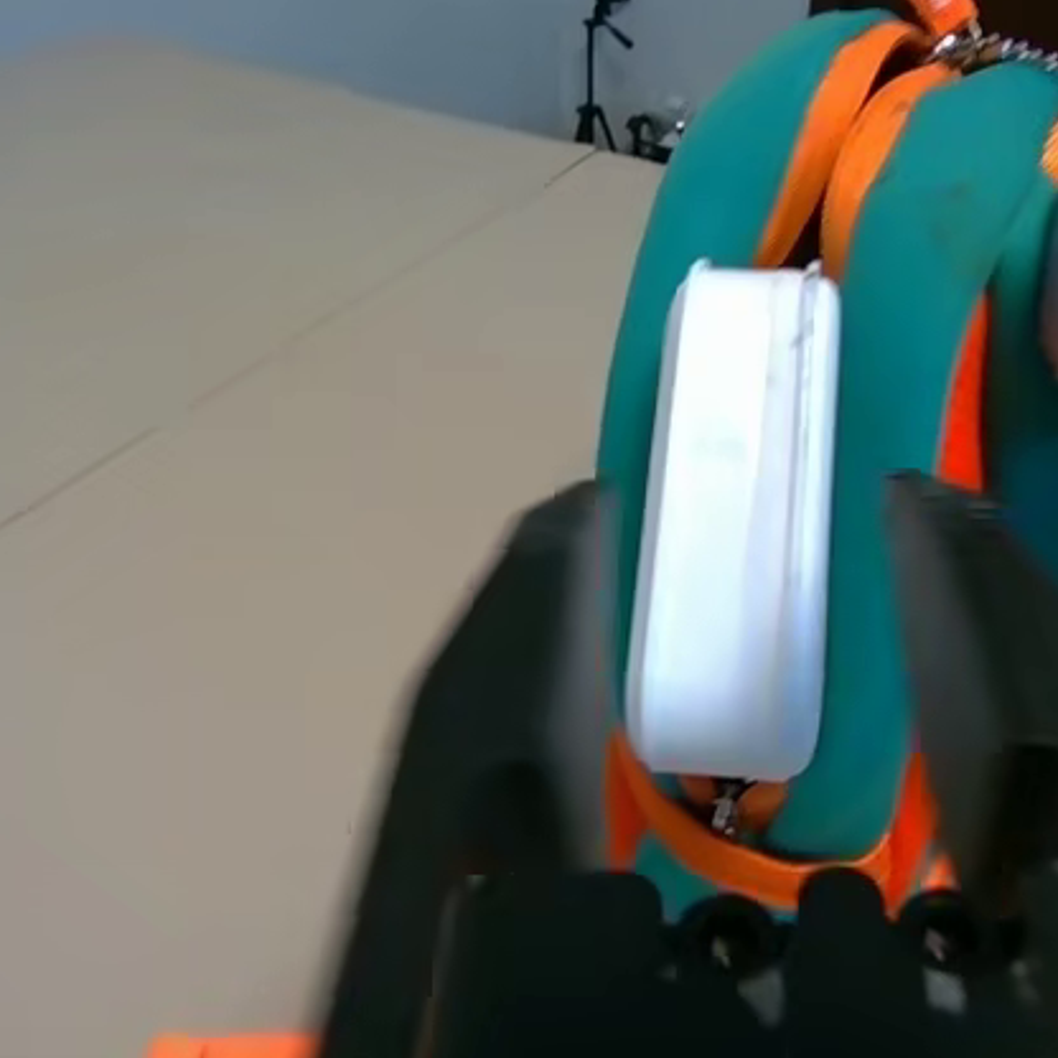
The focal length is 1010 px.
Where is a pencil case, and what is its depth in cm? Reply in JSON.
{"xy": [736, 522], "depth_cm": 14.8}
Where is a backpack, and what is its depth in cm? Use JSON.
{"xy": [982, 364], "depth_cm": 19.8}
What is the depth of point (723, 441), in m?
0.15
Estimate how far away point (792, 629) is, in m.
0.15
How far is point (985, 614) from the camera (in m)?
0.09
